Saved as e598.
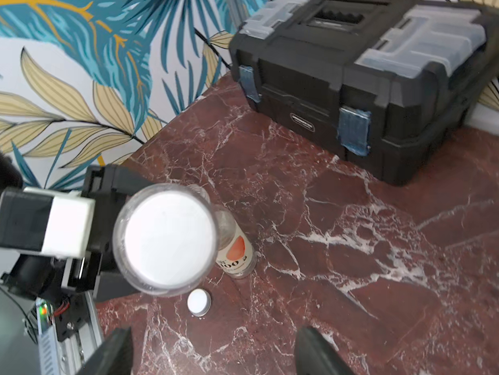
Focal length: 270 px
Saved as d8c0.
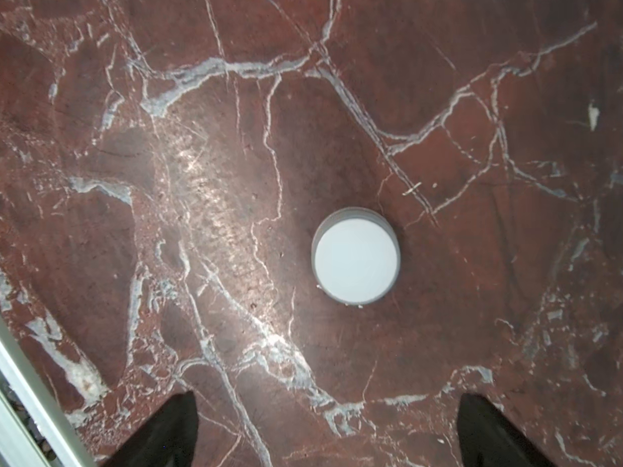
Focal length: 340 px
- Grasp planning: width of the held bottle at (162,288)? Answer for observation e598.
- 0.044m
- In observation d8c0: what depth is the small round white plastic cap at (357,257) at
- 0.150m
